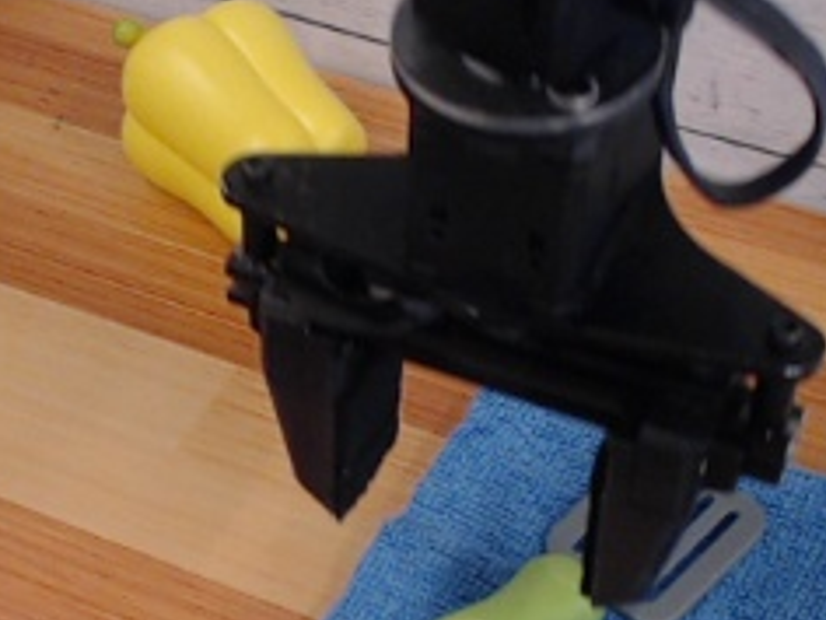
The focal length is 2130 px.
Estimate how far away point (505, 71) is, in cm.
30.2
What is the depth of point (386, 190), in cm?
35.5
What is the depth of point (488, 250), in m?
0.330
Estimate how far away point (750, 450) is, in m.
0.342
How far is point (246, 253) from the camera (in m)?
0.372
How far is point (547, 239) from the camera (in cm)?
32.2
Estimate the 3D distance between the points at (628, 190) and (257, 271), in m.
0.066
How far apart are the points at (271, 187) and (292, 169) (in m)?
0.006
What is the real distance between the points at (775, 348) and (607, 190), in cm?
3.5
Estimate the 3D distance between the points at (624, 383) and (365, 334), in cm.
4.6
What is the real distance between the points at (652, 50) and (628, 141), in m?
0.027
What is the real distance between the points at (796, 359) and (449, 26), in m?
0.076
